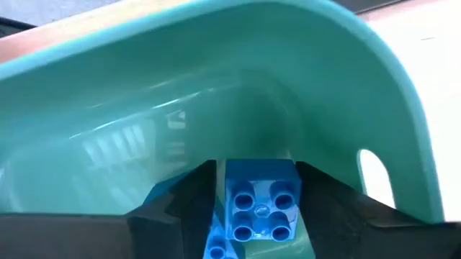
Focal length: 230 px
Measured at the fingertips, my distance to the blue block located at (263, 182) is 2 centimetres.
